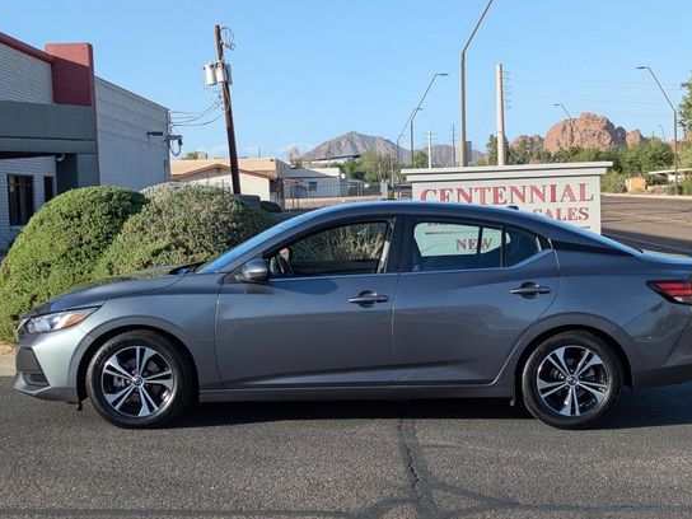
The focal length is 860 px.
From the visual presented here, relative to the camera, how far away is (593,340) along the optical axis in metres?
5.94

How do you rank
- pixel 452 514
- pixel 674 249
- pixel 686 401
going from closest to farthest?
1. pixel 452 514
2. pixel 686 401
3. pixel 674 249

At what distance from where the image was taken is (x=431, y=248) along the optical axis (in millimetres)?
6304

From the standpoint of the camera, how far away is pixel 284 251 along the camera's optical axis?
6508 millimetres

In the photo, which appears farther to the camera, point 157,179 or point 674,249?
point 157,179

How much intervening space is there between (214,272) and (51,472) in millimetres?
1719

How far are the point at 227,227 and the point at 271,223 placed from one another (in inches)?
45.5

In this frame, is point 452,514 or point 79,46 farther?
point 79,46

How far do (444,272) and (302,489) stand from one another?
1.94 metres

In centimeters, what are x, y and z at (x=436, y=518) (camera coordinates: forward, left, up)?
(442, -47, -134)

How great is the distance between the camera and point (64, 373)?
19.6 feet

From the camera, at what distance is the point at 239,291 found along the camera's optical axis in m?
5.98

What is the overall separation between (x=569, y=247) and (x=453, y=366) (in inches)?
47.6

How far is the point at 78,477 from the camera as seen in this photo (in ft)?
16.7

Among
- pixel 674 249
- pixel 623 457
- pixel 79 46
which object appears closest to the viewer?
pixel 623 457

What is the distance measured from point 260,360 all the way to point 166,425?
2.73 feet

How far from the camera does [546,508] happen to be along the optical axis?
4.54 meters

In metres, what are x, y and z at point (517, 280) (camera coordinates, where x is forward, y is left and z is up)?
(6.00, -1.20, -0.15)

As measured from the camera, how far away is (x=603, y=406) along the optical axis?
5932mm

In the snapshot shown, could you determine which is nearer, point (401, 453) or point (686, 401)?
point (401, 453)

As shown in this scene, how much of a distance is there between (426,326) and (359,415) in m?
1.02

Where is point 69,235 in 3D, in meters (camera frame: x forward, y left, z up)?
(9.14, 2.93, 0.25)

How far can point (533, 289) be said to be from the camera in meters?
5.95
